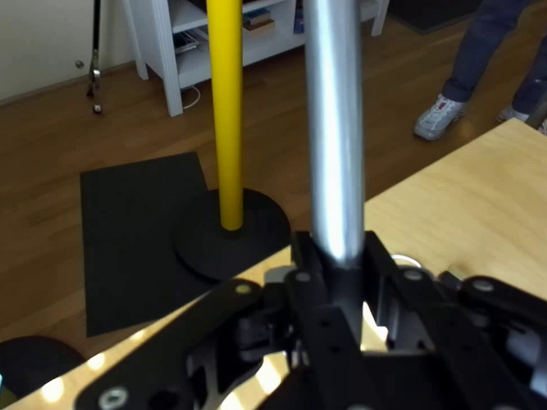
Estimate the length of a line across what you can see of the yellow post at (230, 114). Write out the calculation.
Real span ~ 6.1 cm
Edges: (213, 115), (242, 114)
Span in the image = sqrt((242 - 213)**2 + (115 - 114)**2) = 29 px
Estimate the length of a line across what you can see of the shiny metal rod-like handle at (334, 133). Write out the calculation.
Real span ~ 1.8 cm
Edges: (308, 134), (363, 132)
Span in the image = sqrt((363 - 308)**2 + (134 - 132)**2) = 55 px
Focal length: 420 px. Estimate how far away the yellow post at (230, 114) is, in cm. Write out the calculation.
Distance from the camera = focal length * real span / span in the image = 420 * 6.1 / 29 = 88.3 cm
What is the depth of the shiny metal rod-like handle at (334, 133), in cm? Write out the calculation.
Distance from the camera = focal length * real span / span in the image = 420 * 1.8 / 55 = 13.7 cm
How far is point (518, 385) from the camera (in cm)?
7.6
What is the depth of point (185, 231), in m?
1.233
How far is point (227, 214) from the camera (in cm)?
115.7
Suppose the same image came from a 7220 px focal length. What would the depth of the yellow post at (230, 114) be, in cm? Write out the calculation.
Distance from the camera = focal length * real span / span in the image = 7220 * 6.1 / 29 = 1518.7 cm
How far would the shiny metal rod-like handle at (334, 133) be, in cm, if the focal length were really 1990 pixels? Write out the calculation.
Distance from the camera = focal length * real span / span in the image = 1990 * 1.8 / 55 = 65.1 cm
